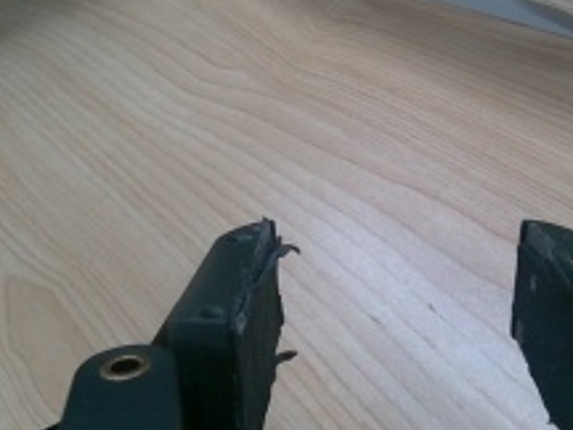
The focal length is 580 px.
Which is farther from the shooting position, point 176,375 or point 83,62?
point 83,62

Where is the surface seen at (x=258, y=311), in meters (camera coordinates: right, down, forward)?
(-0.004, 0.014, 0.084)

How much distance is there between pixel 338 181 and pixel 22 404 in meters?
0.133

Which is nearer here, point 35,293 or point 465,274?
point 465,274

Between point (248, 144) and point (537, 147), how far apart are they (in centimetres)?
11.2

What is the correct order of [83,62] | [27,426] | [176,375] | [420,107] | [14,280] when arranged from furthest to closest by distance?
1. [83,62]
2. [14,280]
3. [420,107]
4. [27,426]
5. [176,375]

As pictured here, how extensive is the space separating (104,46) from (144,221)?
131 mm

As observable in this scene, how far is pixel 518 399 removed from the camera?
0.148m

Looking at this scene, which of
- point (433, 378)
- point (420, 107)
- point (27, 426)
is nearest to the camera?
point (433, 378)

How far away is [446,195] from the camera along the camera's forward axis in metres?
0.193

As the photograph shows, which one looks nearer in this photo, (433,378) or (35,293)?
(433,378)

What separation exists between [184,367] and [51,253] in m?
0.187

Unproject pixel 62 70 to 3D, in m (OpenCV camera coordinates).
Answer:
(-0.116, -0.075, 0.319)

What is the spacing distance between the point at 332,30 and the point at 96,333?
0.162m

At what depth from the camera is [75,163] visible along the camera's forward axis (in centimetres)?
27.0

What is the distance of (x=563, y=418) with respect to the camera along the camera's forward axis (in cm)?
8.0

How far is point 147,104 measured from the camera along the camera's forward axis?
277 mm

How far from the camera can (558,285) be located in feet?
0.264

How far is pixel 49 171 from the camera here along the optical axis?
0.897 ft

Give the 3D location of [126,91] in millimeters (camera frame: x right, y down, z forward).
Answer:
(-76, -59, 289)

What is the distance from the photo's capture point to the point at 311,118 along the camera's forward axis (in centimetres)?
23.6

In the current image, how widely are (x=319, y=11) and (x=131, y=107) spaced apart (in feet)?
0.324

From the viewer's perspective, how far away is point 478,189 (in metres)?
0.189
